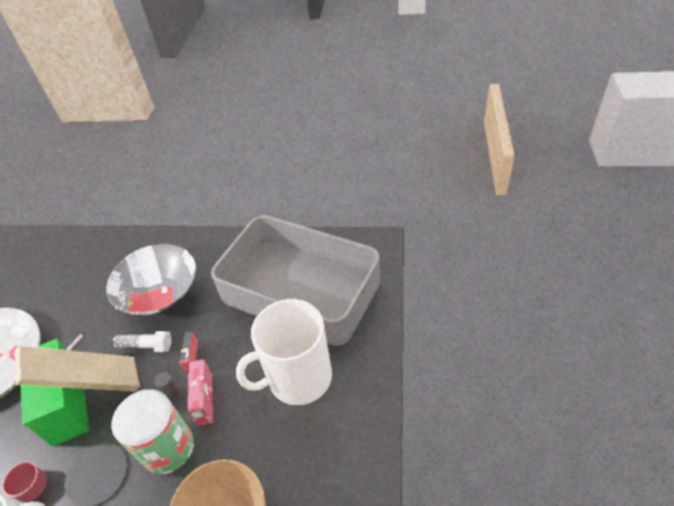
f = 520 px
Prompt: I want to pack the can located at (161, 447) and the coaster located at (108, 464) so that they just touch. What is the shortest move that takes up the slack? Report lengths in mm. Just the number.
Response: 21

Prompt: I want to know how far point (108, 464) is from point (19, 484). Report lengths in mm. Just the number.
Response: 124

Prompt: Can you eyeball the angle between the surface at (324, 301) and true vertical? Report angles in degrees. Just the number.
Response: 90

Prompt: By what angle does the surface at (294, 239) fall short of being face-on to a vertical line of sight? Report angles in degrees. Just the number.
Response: 90

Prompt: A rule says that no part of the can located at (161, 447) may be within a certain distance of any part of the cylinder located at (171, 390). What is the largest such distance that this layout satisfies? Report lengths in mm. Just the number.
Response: 37

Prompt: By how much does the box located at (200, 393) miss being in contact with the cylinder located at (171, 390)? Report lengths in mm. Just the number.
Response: 28

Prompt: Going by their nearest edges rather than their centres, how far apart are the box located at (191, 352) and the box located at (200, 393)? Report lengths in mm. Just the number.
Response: 9

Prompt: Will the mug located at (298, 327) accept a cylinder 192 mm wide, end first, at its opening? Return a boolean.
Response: False

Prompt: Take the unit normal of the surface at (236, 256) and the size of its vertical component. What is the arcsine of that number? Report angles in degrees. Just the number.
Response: 0

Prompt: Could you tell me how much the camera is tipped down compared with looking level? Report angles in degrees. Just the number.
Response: 48

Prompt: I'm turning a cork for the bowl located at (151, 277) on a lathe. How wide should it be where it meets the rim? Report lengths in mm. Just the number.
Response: 152

